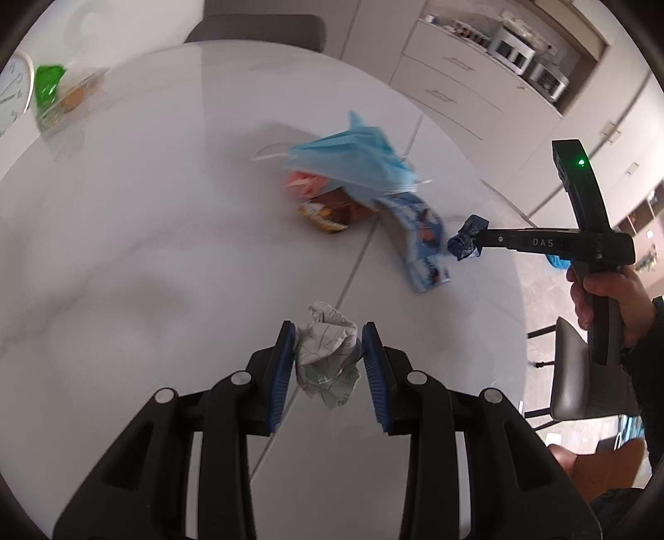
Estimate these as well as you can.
Question: In terms of distance from the camera, by what margin does the spot at (422, 97) exceed the crumpled paper wad @ (328, 359) (centimetres)?
Answer: 131.7cm

Question: The spot at (218, 154) — depth (centimetres)?
Answer: 24.6cm

Question: How far does the camera sit from the spot at (467, 378) (centimetres)?
Answer: 19.7cm

Question: How far is the spot at (240, 465) from me, looking through this camera (centimetres)?
Answer: 4.3cm

Question: I want the one farther from the camera, the spot at (491, 116) or the spot at (233, 160).
Answer: the spot at (491, 116)

Question: i need the depth for the spot at (218, 165)
(Unit: centimetres)
Answer: 23.8cm

